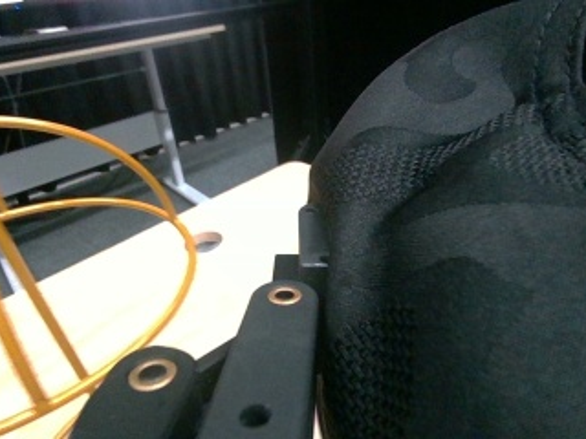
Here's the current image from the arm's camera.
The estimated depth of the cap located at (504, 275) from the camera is 2.3 in.
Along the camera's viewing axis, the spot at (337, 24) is 51.2 in out.
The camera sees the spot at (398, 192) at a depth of 3.1 in.
